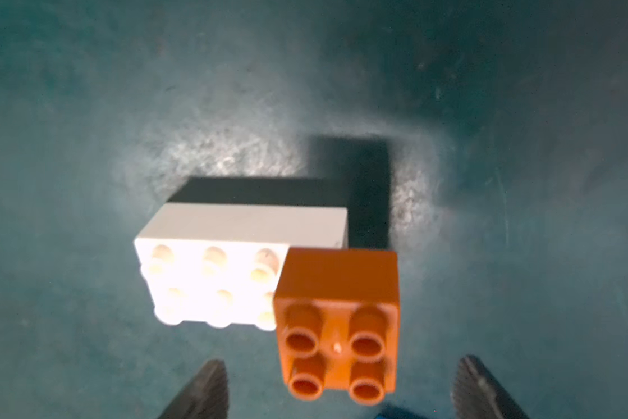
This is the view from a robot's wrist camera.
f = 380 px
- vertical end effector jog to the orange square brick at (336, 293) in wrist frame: up by 2.0 cm
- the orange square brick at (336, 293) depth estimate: 9.4 cm
